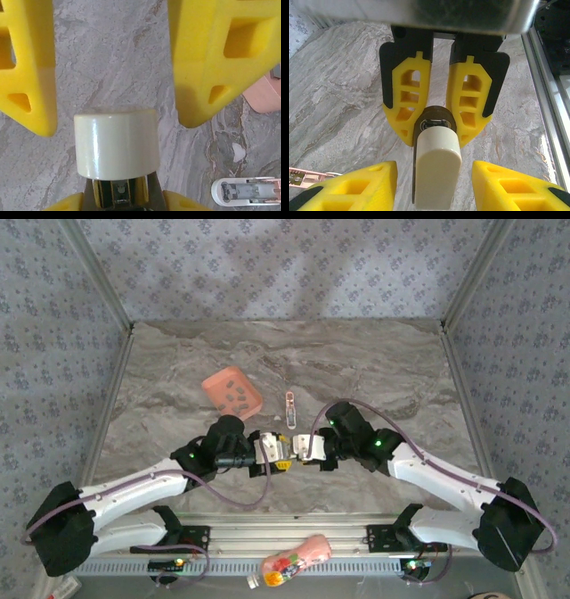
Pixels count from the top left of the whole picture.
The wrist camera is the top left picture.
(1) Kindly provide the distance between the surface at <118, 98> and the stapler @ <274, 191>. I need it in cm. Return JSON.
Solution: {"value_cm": 18.0}
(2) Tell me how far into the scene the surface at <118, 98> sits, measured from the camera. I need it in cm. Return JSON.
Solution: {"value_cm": 25.1}
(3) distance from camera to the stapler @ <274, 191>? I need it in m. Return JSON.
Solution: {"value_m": 0.258}
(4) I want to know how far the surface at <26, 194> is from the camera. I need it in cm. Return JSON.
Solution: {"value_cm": 19.2}
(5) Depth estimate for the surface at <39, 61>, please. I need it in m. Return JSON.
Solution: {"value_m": 0.062}
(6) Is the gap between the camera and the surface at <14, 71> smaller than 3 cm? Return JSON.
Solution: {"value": false}
